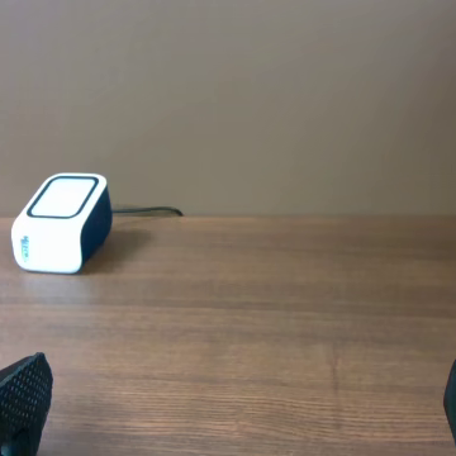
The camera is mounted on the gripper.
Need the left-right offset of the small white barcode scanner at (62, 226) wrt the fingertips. Left: 22.0 cm.
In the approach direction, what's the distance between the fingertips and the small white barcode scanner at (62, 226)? 36.2 cm.
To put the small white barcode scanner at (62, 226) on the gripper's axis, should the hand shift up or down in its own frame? Down.
